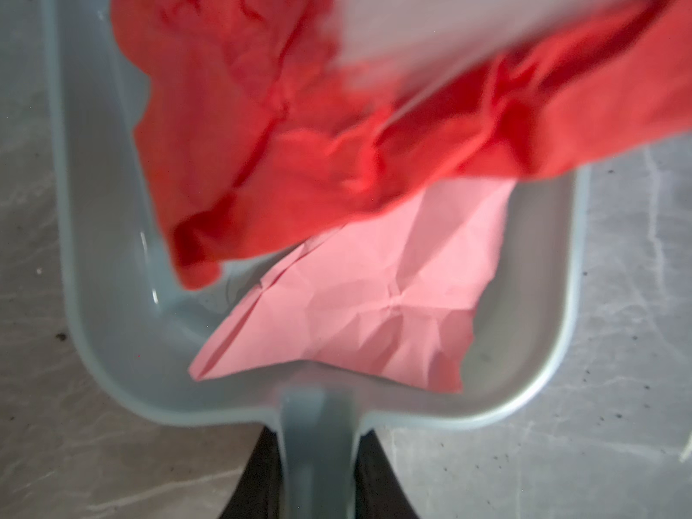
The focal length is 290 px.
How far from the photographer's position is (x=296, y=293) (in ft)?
0.275

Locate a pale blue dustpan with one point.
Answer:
(92, 269)

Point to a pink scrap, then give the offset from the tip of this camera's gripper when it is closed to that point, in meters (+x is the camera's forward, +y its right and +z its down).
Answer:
(361,305), offset (-0.007, 0.014, -0.037)

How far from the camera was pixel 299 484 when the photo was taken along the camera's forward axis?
72mm

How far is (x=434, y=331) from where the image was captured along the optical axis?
0.086 metres

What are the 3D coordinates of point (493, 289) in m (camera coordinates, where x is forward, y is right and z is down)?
(0.088, 0.041, 0.008)

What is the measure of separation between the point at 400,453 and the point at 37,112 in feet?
0.506

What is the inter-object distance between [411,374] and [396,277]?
0.025m

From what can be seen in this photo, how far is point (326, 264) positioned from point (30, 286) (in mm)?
97

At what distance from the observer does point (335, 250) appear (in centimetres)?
8.0

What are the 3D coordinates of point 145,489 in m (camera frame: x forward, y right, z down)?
(0.098, -0.072, 0.077)

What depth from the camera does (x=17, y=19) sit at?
0.243 feet

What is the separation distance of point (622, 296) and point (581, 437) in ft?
0.155

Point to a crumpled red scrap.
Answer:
(294, 134)

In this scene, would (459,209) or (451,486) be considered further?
(451,486)

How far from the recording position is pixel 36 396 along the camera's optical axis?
9.0 centimetres

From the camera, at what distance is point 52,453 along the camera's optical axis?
9.3 centimetres

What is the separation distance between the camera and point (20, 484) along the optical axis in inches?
3.69

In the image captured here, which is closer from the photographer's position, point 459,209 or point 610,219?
point 459,209
